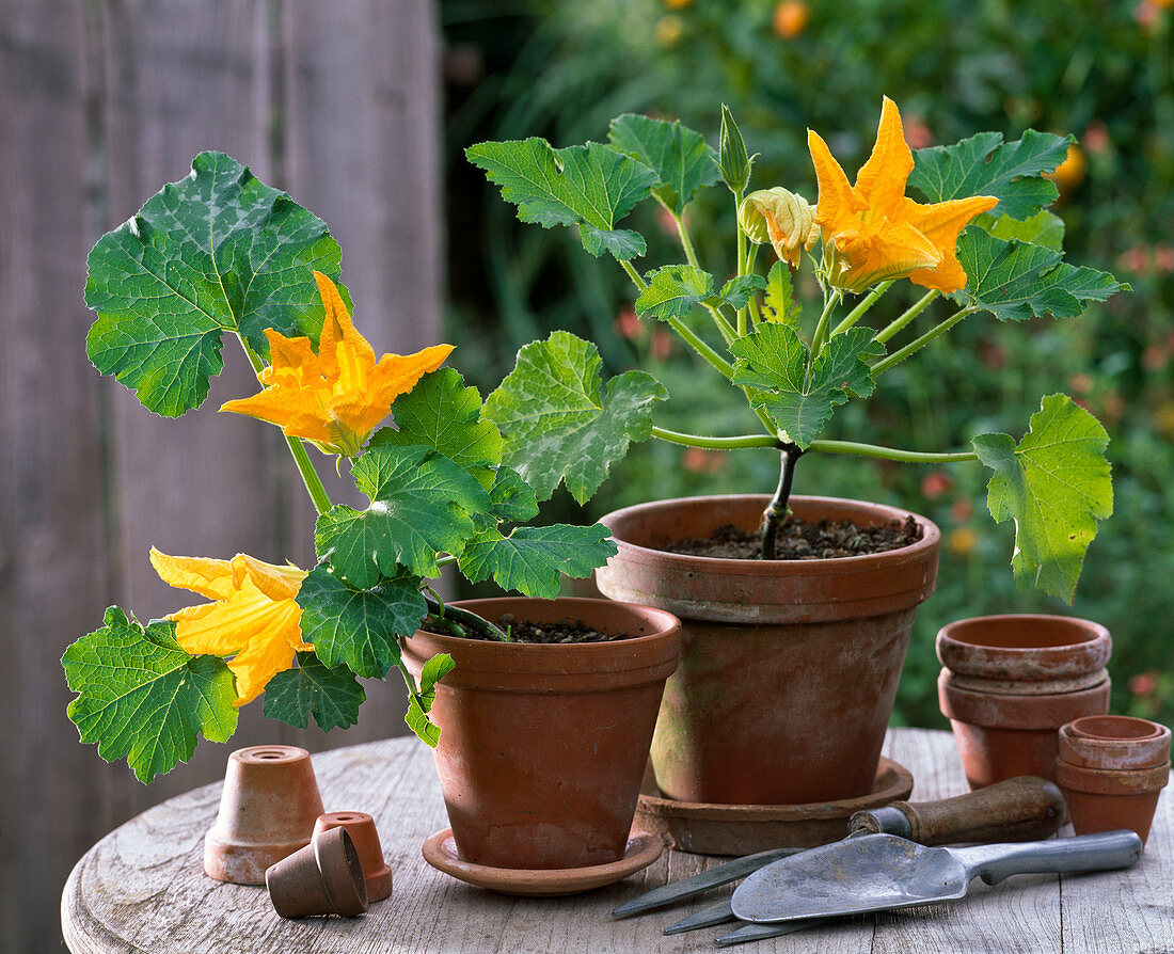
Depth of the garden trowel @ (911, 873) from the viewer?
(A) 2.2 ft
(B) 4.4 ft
(B)
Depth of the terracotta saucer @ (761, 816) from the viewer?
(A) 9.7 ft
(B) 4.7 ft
(B)
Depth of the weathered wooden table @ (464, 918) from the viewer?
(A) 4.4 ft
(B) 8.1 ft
(A)
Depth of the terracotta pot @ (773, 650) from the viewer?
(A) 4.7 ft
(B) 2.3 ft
(A)
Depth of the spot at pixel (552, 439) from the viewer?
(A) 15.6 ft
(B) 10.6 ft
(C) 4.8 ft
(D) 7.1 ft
(C)
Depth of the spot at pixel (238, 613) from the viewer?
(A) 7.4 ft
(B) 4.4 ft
(B)
